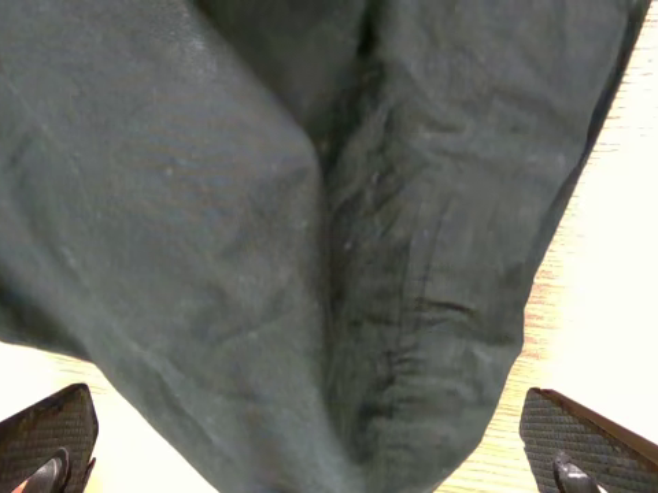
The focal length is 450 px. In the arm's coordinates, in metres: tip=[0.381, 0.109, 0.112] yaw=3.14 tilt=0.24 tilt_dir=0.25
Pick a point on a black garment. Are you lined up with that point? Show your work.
Black garment: at (369, 177)
Where the gripper would land: (378, 206)
Gap right in the picture ≈ -0.005 m
Gap up in the picture ≈ 0.013 m
Picture right, in the arm's axes = (cos(yaw), sin(yaw)) = (cos(3.14), sin(3.14)) = (-1.000, 0.002)
Picture up, in the arm's axes = (-sin(yaw), cos(yaw)) = (-0.002, -1.000)
Move = gap right × picture right + gap up × picture up = -0.005 × (-1.000, 0.002) + 0.013 × (-0.002, -1.000) = (0.005, -0.013) m
New position = tip + move = (0.381, 0.109) + (0.005, -0.013) = (0.386, 0.096) m
Length of the move = √(0.005² + (-0.013)²) = 0.014 m
Lined up (within 0.02 m)? 0.014 < 0.02, so yes
